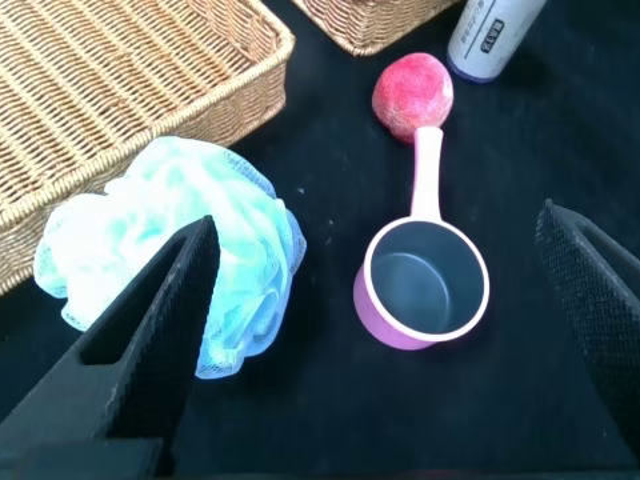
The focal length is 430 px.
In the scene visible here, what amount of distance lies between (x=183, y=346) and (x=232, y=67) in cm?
34.2

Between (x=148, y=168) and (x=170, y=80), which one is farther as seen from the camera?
(x=170, y=80)

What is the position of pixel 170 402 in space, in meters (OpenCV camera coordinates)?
(-0.032, 0.034, 0.093)

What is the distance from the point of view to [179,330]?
0.322 ft

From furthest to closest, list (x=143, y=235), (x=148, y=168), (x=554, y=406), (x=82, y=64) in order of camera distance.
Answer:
(x=82, y=64), (x=554, y=406), (x=148, y=168), (x=143, y=235)

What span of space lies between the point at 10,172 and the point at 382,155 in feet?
0.95

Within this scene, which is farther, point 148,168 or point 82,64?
point 82,64

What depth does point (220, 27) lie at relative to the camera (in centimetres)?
39.3

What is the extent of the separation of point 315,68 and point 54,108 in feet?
0.73

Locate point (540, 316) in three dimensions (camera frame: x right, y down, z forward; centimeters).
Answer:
(18.1, 6.3, 34.3)

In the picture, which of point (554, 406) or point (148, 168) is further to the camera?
point (554, 406)

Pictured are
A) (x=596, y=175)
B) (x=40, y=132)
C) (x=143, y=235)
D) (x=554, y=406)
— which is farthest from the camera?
(x=596, y=175)

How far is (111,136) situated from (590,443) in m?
0.43

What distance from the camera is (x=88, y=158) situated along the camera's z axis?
0.34m

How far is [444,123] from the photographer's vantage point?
0.41 metres

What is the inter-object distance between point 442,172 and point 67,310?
30.4 cm

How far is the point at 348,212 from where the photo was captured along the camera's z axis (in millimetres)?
356

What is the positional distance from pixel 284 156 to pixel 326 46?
5.56 inches

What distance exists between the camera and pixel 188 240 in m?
0.11

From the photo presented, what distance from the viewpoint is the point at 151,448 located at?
0.06 metres

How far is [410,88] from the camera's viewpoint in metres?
0.34

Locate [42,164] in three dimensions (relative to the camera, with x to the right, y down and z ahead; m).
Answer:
(-0.205, -0.056, 0.328)

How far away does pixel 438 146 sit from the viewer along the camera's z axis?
31.9 cm
